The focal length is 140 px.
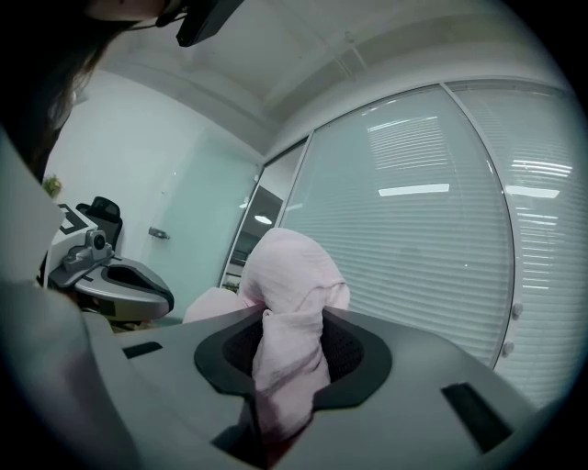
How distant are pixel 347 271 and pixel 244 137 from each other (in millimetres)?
2206

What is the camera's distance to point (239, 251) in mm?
1863

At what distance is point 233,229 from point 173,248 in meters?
0.722

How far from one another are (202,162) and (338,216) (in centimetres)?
161.7

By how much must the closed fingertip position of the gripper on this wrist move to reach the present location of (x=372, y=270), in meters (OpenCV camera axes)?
(0.271, 0.069, 0.322)

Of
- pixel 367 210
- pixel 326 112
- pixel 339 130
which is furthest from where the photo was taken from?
pixel 326 112

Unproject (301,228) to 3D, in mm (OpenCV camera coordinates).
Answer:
(39, -36, 770)

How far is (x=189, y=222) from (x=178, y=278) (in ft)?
2.085

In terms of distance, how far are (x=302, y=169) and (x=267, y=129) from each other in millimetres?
1629

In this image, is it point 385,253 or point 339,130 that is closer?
point 385,253

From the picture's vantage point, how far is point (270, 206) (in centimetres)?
212.5

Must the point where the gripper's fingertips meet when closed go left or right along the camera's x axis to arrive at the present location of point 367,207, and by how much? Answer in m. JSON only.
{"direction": "right", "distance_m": 0.304}

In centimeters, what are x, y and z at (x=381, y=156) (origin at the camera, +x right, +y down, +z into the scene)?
(40.9, -36.8, 54.0)

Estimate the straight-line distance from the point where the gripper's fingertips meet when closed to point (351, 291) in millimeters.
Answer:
432

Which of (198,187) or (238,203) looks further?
(238,203)

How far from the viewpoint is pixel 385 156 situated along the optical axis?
1.718 ft

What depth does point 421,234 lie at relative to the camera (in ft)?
1.134

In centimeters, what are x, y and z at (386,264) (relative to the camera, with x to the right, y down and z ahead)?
(29.9, 9.9, 40.0)

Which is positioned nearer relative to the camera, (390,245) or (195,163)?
(390,245)

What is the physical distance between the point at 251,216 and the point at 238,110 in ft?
5.553

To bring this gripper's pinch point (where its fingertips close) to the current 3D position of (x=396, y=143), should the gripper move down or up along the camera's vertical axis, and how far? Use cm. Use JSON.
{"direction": "up", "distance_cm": 48.1}

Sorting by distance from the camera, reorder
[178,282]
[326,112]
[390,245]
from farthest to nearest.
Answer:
[178,282], [326,112], [390,245]

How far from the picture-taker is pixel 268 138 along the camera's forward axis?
1.959 metres

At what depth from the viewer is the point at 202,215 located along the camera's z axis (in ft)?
4.509

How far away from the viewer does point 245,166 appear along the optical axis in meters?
1.631

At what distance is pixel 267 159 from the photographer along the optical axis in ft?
5.488

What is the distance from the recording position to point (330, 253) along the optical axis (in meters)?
0.580
